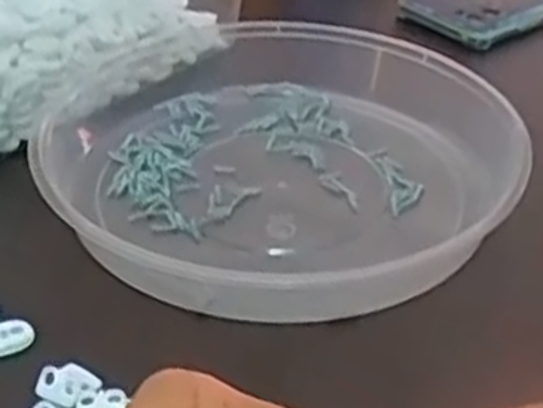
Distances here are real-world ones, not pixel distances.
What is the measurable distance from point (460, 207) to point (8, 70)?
241 millimetres

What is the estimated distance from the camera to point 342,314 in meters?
0.415

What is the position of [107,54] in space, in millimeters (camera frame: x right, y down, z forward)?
(-91, -83, 551)

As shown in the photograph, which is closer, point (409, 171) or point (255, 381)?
point (255, 381)

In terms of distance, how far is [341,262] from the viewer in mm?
454

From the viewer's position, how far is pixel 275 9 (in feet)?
2.579

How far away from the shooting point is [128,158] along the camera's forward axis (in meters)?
0.520

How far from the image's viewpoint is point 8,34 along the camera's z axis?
53.0cm

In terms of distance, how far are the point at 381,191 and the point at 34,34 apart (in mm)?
206

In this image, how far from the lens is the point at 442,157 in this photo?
0.526 metres

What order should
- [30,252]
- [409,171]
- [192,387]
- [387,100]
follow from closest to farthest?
[192,387]
[30,252]
[409,171]
[387,100]

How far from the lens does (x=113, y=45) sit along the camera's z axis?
555 millimetres

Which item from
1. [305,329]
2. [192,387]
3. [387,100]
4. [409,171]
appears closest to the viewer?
[192,387]

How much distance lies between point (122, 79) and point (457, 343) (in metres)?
0.254

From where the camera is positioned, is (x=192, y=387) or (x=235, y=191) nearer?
(x=192, y=387)

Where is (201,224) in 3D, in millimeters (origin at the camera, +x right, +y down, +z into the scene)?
(-34, 10, 473)

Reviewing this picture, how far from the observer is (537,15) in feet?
2.167

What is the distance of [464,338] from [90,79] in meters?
0.245

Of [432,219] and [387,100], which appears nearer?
[432,219]

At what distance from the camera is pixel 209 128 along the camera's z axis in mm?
550

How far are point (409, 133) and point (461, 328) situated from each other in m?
0.135

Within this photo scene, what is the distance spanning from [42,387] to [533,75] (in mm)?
536

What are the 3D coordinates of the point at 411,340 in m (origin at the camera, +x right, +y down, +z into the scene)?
(0.063, 0.062, 0.444)
